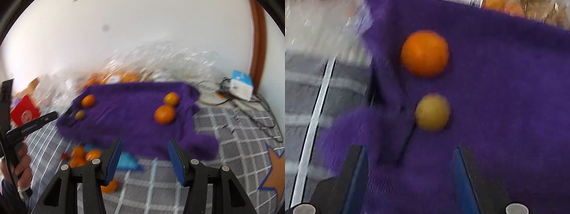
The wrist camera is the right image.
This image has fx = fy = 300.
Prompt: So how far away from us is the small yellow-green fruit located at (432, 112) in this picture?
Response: It's roughly 20.2 cm from the lens.

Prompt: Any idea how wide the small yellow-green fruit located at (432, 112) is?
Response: 2.5 cm or so.

